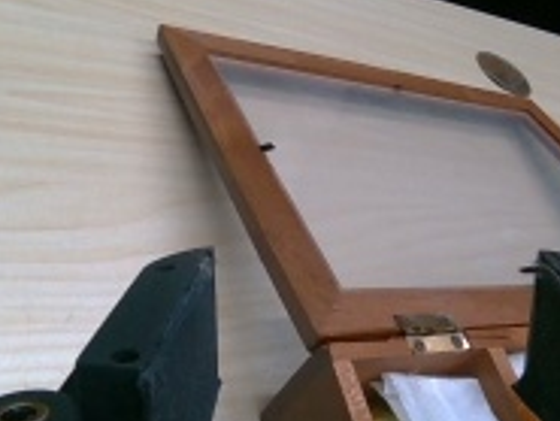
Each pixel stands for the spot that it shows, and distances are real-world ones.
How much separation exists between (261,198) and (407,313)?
6.7 centimetres

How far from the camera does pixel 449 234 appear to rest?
0.333 meters

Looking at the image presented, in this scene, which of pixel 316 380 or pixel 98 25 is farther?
pixel 98 25

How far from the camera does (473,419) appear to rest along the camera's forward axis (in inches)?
7.81

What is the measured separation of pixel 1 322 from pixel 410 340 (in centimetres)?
12.7

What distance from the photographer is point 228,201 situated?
0.929 ft

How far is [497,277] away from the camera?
0.321 metres

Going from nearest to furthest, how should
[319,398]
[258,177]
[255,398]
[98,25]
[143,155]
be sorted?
[319,398] < [255,398] < [258,177] < [143,155] < [98,25]

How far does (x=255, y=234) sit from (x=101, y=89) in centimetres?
11.7

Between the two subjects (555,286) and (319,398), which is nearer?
(555,286)

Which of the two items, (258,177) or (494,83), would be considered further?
(494,83)

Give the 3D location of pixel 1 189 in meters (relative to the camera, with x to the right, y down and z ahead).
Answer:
(-0.098, -0.007, 0.241)

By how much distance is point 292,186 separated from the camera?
1.006ft

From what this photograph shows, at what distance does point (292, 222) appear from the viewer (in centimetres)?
23.3

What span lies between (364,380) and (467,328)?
4.5 centimetres

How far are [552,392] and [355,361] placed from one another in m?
0.094

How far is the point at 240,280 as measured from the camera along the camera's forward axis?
25.7 cm

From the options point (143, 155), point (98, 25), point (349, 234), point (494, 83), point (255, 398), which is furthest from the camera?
point (494, 83)

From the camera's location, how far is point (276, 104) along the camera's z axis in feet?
1.125

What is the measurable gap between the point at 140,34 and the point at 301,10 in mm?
126

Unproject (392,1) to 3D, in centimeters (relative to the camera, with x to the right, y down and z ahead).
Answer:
(8.3, -15.3, 49.3)

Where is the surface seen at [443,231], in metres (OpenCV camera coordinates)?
(0.084, 0.011, 0.332)

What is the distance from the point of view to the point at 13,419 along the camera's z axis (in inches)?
2.68
